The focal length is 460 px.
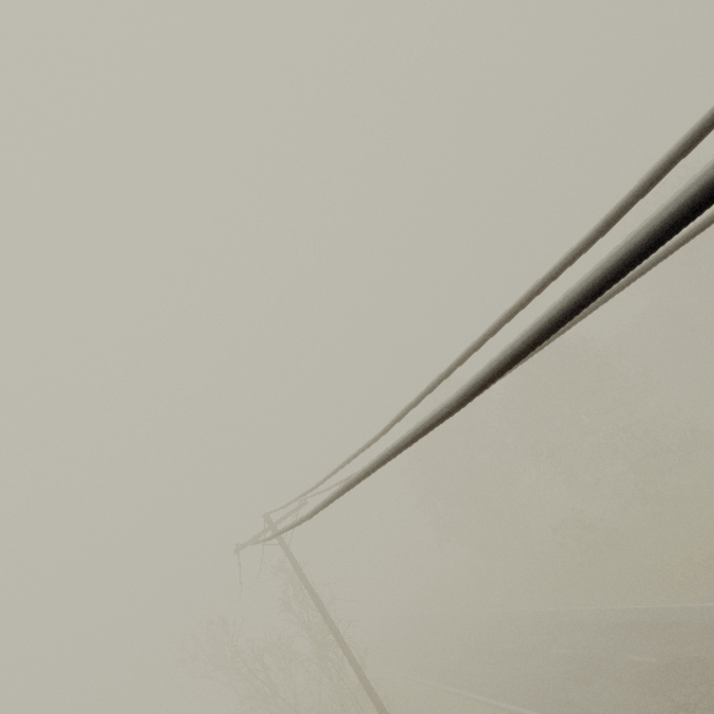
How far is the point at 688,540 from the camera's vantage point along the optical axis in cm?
2577

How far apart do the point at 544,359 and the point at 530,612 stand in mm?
16393

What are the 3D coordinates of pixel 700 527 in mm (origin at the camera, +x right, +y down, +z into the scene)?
(19307, 9516, 26514)

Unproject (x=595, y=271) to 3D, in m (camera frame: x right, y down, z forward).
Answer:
(0.69, -0.25, 1.34)

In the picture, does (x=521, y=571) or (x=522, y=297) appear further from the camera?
(x=521, y=571)

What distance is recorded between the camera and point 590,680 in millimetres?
19472

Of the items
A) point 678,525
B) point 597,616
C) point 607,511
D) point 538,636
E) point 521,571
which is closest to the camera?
point 597,616

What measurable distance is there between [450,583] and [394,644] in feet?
33.2

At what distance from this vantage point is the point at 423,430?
98.3 inches

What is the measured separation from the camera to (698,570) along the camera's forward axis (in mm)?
22305

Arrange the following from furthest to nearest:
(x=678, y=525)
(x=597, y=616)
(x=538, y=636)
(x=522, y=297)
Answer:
1. (x=678, y=525)
2. (x=538, y=636)
3. (x=597, y=616)
4. (x=522, y=297)

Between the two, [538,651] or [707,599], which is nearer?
[707,599]

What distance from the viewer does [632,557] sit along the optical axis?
1110 inches

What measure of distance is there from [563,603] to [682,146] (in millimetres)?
32799

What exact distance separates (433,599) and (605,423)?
2557 cm

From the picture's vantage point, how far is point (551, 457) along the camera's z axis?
35.0m

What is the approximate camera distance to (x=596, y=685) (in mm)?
18904

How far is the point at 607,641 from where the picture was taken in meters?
21.3

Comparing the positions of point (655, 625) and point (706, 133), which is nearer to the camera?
point (706, 133)
